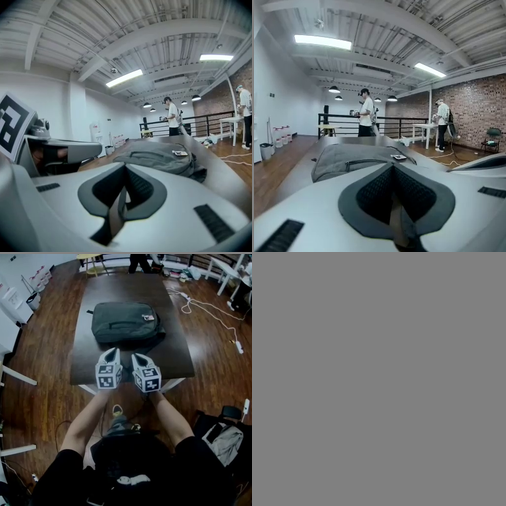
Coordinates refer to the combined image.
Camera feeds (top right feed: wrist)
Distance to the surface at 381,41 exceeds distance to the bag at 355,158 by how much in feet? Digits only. 5.4
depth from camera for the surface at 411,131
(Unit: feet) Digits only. 14.6
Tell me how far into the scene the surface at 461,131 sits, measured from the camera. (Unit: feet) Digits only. 9.3
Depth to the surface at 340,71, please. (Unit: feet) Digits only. 13.1
